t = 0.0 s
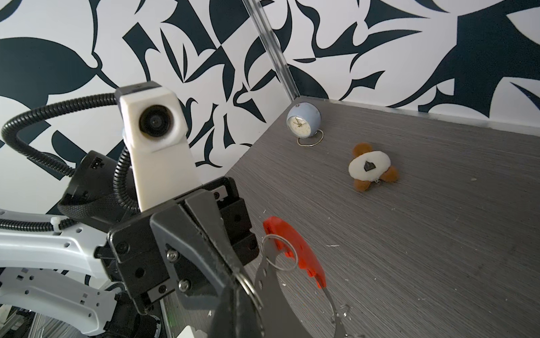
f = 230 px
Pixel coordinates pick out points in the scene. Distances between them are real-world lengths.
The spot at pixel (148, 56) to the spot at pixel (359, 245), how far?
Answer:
667 mm.
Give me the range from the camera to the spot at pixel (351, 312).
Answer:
377 mm.
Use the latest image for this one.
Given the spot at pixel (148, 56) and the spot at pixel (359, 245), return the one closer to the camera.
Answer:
The spot at pixel (359, 245).
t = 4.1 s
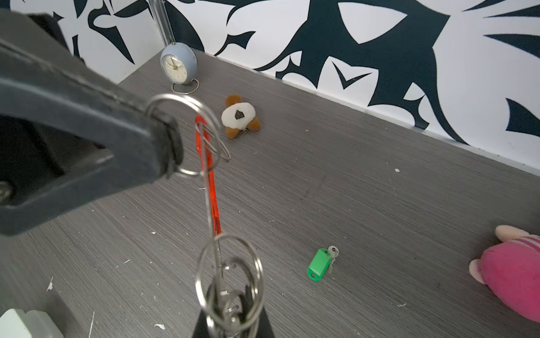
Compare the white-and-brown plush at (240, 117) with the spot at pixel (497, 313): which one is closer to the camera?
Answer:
The spot at pixel (497, 313).
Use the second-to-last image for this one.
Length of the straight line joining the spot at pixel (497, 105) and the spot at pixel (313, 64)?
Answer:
420 mm.
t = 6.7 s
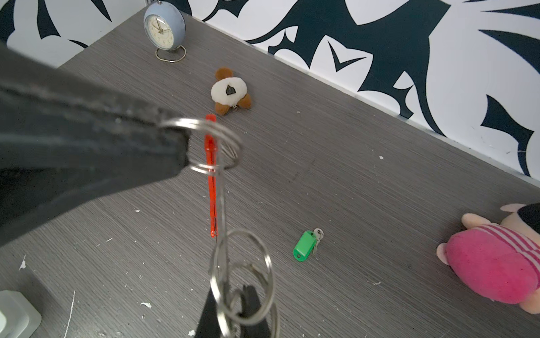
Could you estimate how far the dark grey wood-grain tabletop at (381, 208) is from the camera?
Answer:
418 mm.
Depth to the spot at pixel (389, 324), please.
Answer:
341 mm.
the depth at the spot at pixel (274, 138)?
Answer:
456 mm.
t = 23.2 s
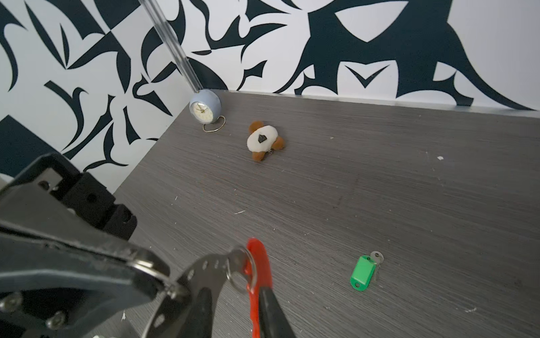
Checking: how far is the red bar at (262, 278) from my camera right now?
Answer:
142 mm.
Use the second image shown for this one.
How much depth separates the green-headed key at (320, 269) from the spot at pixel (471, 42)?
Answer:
58 mm.
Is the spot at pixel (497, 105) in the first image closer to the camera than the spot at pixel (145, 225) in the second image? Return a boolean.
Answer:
False
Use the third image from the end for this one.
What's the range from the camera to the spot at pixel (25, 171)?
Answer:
70 mm.
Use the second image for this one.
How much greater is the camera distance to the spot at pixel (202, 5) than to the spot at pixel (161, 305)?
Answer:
278 mm.
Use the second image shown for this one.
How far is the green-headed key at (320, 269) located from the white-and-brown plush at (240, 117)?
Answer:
308 mm.
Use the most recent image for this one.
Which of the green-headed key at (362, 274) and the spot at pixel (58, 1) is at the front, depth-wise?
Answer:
The green-headed key at (362, 274).
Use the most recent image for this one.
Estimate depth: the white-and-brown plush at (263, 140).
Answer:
518 mm.
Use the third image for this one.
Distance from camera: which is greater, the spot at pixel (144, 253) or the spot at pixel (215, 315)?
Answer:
The spot at pixel (144, 253).
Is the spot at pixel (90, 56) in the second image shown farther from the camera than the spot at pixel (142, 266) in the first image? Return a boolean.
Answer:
True
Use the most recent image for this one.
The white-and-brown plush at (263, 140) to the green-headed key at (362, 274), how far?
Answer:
303 mm.
